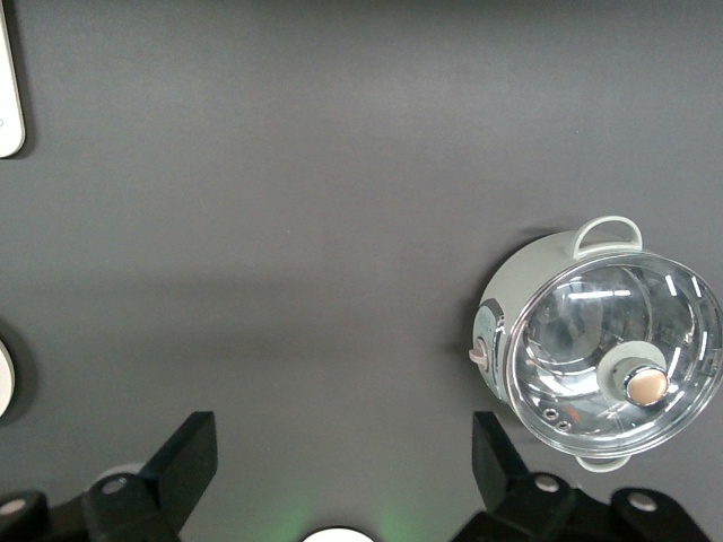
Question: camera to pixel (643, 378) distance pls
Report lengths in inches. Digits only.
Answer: 16.1

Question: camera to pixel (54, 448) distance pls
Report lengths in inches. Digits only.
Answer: 25.3

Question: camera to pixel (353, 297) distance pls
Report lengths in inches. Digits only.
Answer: 23.0

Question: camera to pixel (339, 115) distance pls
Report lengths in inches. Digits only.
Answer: 20.7

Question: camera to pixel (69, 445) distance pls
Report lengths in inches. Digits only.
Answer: 25.3

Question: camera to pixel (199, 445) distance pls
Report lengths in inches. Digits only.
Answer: 5.4

